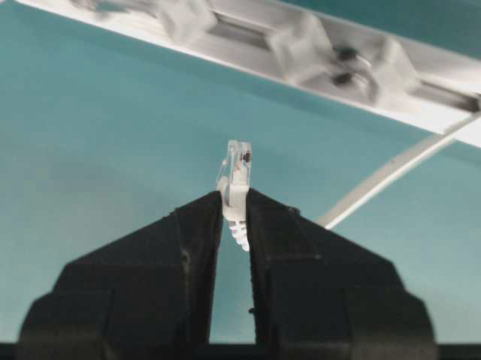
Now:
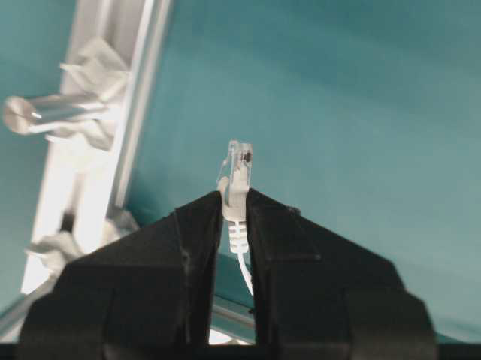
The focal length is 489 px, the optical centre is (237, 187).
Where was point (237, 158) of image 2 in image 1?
moved
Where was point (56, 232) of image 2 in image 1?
out of view
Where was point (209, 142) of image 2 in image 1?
out of view
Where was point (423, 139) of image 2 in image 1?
out of view
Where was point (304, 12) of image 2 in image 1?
out of view
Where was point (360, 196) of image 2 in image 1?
out of view
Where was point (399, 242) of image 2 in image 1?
out of view
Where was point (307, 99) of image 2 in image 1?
out of view
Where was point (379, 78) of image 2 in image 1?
out of view
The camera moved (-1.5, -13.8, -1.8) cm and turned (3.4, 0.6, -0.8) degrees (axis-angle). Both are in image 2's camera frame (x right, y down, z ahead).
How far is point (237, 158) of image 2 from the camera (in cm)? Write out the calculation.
Match in image 1: it moved, so can't triangulate
Depth by eye: about 16.0 cm
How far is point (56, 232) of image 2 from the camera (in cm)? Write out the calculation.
Match in image 1: out of view, so can't triangulate
Depth by eye: about 21.9 cm
